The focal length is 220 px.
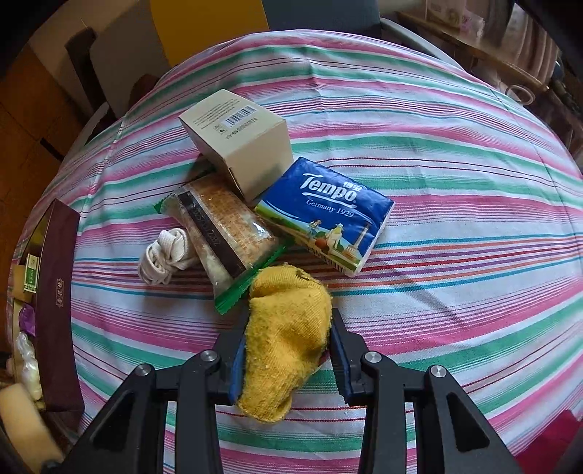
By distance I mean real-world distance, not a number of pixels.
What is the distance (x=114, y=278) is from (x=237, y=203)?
0.15m

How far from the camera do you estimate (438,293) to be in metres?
0.12

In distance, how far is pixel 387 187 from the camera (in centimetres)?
15.5

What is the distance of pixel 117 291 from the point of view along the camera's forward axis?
6.39 inches

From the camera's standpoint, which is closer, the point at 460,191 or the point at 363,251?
the point at 363,251

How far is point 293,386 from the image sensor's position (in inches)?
3.37

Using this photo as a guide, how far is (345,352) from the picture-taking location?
0.265ft

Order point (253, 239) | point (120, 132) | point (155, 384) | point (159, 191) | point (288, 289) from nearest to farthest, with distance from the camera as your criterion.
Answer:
point (155, 384) → point (288, 289) → point (253, 239) → point (159, 191) → point (120, 132)

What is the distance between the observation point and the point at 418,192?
0.490 ft

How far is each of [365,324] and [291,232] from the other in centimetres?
7.2

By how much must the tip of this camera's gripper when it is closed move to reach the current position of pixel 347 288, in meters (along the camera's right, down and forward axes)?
(0.035, -0.016, 0.006)

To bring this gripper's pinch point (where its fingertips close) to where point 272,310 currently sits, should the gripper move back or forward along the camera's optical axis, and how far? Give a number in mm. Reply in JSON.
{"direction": "back", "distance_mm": 32}

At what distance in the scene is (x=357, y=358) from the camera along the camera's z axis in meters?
0.08

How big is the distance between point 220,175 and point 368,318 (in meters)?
0.15

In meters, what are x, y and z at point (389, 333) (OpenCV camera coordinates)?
(0.061, 0.048, 0.121)

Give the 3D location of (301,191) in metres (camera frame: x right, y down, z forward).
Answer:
(0.008, -0.039, 0.135)

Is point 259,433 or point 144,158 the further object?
point 144,158

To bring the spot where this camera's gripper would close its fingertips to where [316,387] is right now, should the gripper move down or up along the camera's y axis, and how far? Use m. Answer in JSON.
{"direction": "down", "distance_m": 0.042}

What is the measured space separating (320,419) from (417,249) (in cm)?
12.7

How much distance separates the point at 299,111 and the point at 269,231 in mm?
152

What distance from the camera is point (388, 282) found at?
0.13m

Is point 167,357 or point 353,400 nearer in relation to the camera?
point 353,400

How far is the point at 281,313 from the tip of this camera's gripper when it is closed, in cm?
3.6

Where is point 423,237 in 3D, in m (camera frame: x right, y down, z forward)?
(0.095, -0.012, 0.137)

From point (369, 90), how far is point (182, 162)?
0.23 m

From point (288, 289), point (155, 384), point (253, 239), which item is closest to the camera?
point (155, 384)

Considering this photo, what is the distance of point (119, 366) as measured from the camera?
13.6 centimetres
